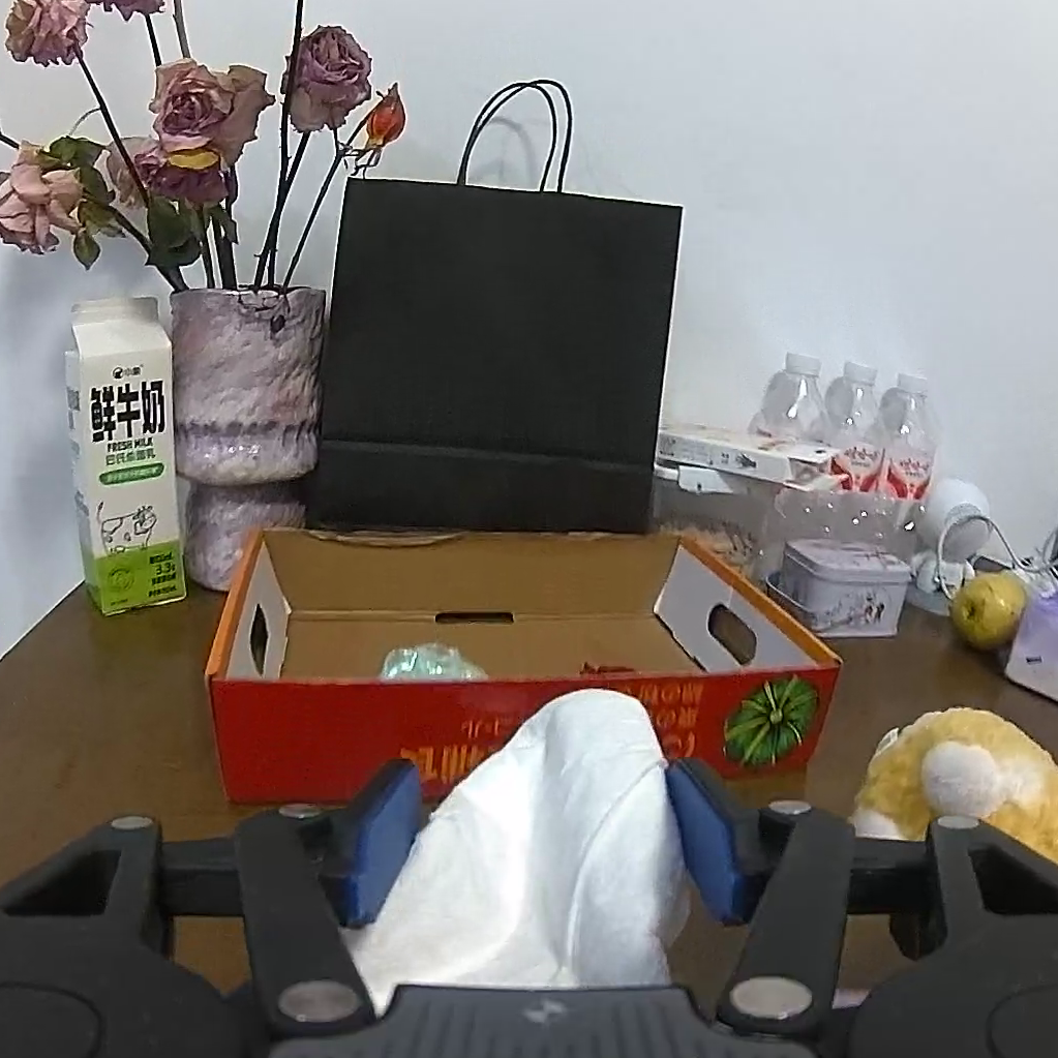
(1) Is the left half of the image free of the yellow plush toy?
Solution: Yes.
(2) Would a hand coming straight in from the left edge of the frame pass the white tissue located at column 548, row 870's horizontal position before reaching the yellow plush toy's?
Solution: Yes.
